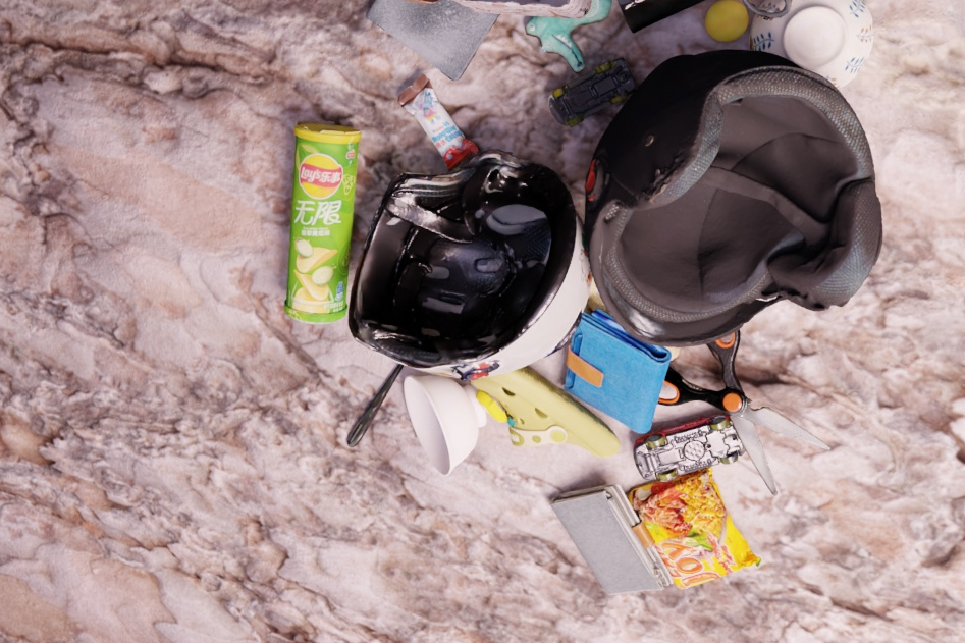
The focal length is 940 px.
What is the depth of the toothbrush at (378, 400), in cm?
109.6
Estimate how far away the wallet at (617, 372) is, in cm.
96.9
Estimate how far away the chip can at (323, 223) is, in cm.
103.0
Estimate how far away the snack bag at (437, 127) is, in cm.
99.4
